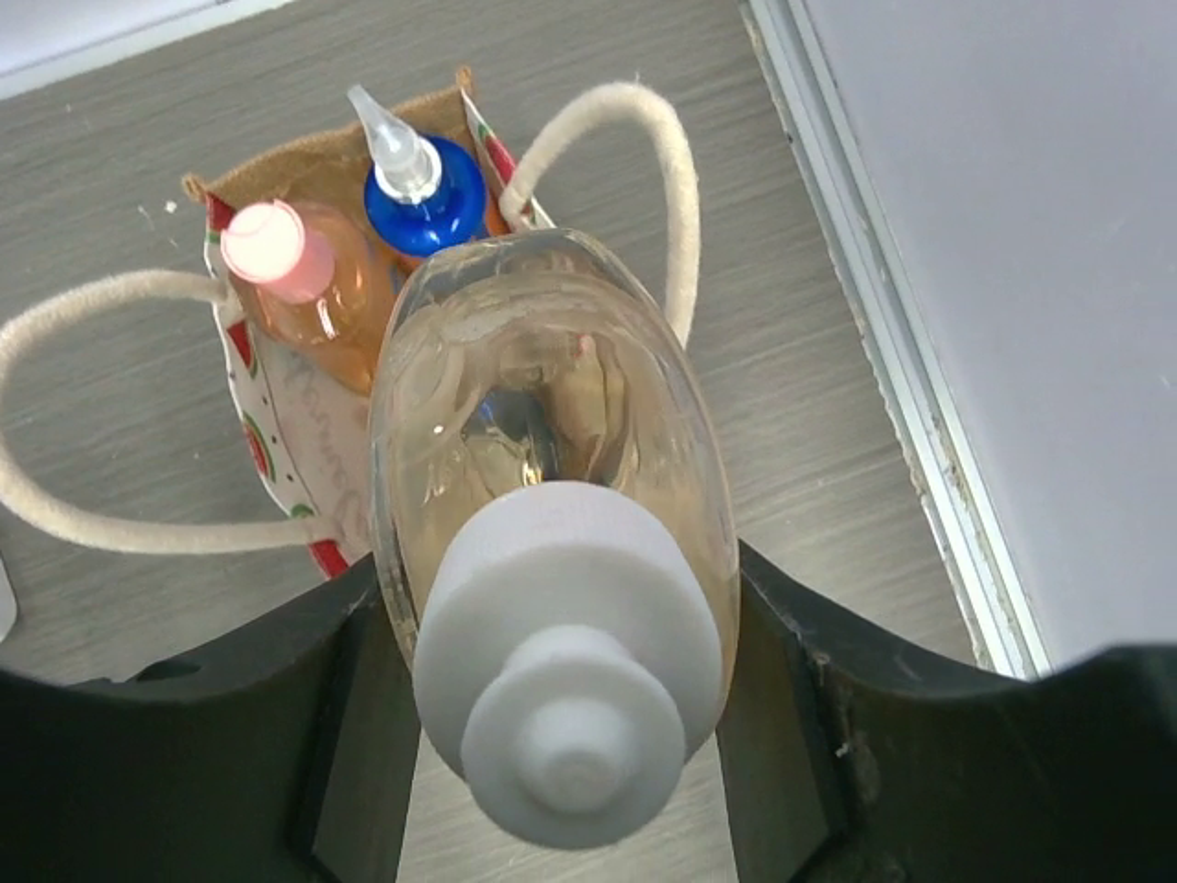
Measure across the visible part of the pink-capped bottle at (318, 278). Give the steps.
Actual span: about 5.7 cm
Edge pixels: (277, 341), (354, 224)
Span in the image = sqrt((354 - 277)^2 + (341 - 224)^2) = 140 px
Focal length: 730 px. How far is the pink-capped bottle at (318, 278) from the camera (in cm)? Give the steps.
Depth = focal length * actual span / span in the image = 730 * 5.7 / 140 = 29.7 cm
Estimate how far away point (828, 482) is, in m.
0.45
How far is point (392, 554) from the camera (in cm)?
9.7
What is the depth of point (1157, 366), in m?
0.31
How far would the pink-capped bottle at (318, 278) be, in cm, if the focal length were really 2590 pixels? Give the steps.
Depth = focal length * actual span / span in the image = 2590 * 5.7 / 140 = 105.5 cm
